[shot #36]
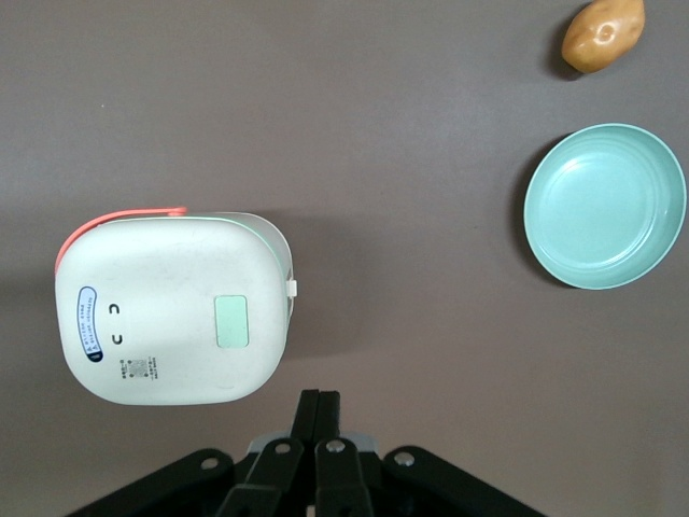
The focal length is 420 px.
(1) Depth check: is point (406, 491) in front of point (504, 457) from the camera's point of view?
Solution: yep
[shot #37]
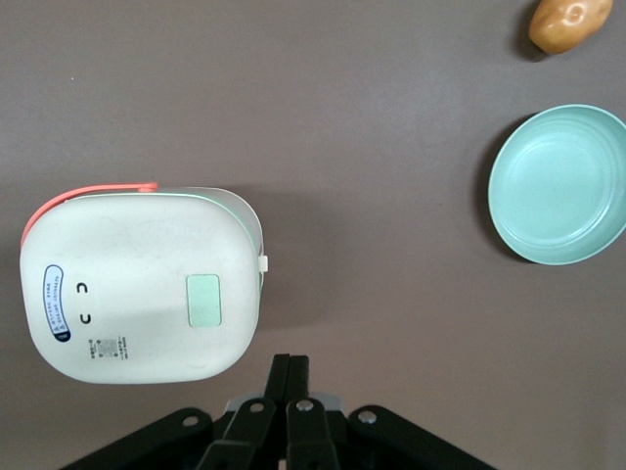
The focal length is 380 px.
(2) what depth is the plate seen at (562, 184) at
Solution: about 48.1 centimeters
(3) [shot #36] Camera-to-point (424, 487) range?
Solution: about 9.1 centimeters
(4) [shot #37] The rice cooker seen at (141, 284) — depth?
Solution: about 29.1 centimeters
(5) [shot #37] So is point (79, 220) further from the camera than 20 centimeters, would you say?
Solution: yep
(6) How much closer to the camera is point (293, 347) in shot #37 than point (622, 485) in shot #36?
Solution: 7.7 centimeters
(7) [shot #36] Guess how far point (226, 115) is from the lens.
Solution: about 48.4 centimeters
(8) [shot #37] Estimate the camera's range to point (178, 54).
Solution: about 43.2 centimeters
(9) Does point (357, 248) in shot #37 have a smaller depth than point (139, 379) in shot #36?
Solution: nope
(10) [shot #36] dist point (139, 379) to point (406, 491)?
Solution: about 31.0 centimeters
